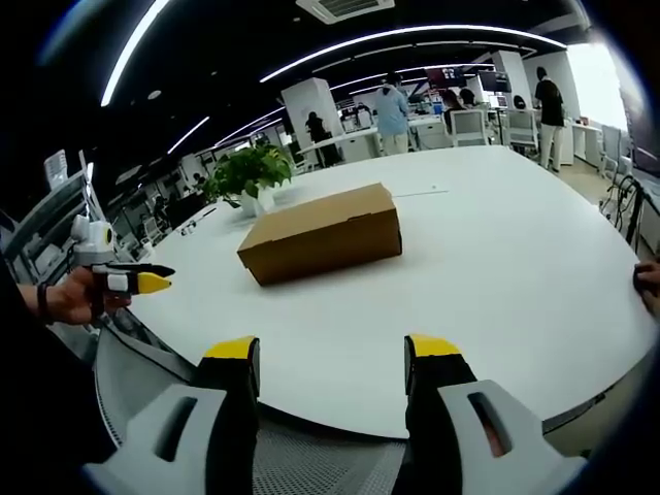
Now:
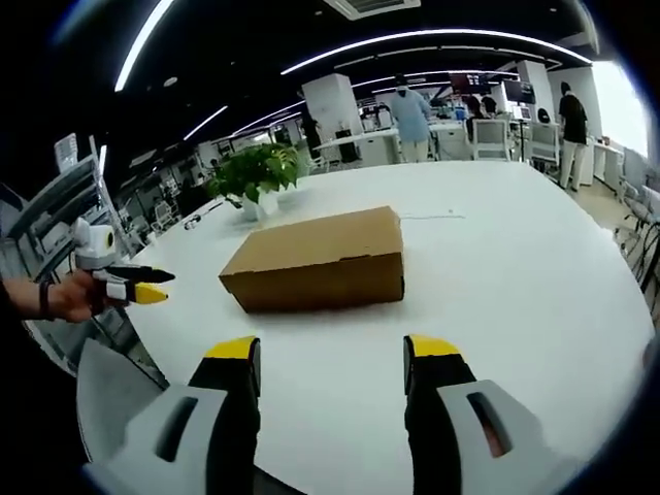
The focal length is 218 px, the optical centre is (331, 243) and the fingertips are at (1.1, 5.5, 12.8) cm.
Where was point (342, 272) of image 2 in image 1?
[346, 234]
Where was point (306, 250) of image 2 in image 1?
[316, 219]
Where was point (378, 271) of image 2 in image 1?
[378, 229]
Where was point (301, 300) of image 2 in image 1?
[312, 264]
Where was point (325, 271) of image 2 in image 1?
[332, 235]
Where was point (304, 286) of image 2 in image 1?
[316, 249]
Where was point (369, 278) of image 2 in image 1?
[370, 237]
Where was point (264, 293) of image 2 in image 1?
[278, 263]
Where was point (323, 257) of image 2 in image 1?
[332, 221]
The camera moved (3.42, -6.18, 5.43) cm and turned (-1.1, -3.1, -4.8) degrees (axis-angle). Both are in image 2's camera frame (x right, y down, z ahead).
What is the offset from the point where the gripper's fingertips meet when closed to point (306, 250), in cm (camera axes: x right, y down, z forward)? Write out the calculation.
In image 1: (316, 219)
Lens distortion: small
With the camera's turn undone = (316, 219) rotated by (1.1, 3.1, 4.8) degrees = (330, 214)
Parallax in y = 214 - 250 = -36 px
Pixels from centre = 214 - 243 = -29 px
Depth = (focal length * move down - pixels from centre * move ahead) / parallax = (218 * (-6.18) - (-29) * 5.43) / (-36) = (-1347.24 - (-157.47)) / (-36) = -1189.77 / (-36) = 33.0 cm
Right of the camera = (x - centre x) * depth / focal length = (306 - 331) * 33.0 / 218 = -3.8 cm
Down from the camera = (y - centre y) * depth / focal length = (250 - 243) * 33.0 / 218 = 1.1 cm
From the fingertips = (right, down, depth) - fingertips = (-3.8, 1.1, 33.0) - (1.1, 5.5, 12.8) = (-4.9, -4.4, 20.2) cm
Between the fingers? no
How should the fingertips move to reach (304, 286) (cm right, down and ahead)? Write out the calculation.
In image 1: (316, 249)
Lens distortion: small
With the camera's turn undone = (316, 249) rotated by (1.1, 3.1, 4.8) degrees = (328, 244)
Parallax in y = 244 - 286 = -42 px
Pixels from centre = 244 - 243 = 1 px
Depth = (focal length * move down - pixels from centre * move ahead) / parallax = (218 * (-6.18) - 1 * 5.43) / (-42) = (-1347.24 - 5.43) / (-42) = -1352.67 / (-42) = 32.2 cm
Right of the camera = (x - centre x) * depth / focal length = (304 - 331) * 32.2 / 218 = -4.0 cm
Down from the camera = (y - centre y) * depth / focal length = (286 - 243) * 32.2 / 218 = 6.4 cm
From the fingertips = (right, down, depth) - fingertips = (-4.0, 6.4, 32.2) - (1.1, 5.5, 12.8) = (-5.1, 0.9, 19.4) cm
Between the fingers? no
